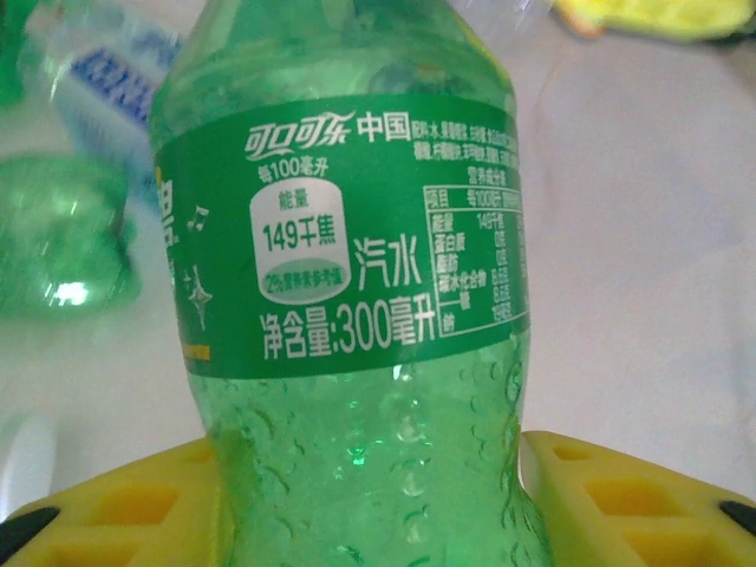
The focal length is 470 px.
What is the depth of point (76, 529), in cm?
5.9
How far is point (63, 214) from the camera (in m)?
0.153
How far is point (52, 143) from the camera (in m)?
0.215
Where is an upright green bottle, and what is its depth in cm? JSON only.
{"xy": [354, 295], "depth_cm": 5.6}
